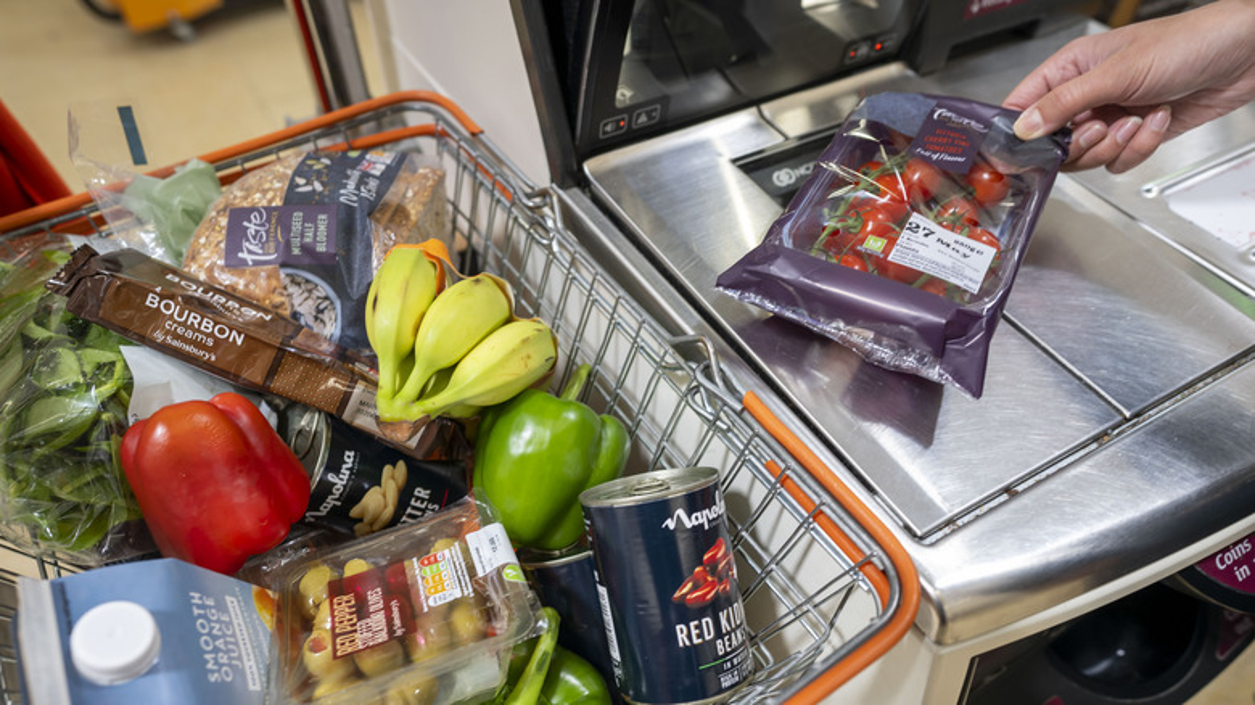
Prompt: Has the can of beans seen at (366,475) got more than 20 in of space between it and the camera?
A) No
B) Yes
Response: B)

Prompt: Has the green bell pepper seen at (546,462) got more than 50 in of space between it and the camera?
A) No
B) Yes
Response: A)

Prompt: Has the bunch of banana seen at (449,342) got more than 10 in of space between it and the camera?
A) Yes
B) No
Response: A)

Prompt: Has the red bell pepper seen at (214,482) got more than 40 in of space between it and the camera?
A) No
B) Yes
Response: A)

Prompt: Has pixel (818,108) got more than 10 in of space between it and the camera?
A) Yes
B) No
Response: A)

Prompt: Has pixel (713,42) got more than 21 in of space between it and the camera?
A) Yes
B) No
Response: A)

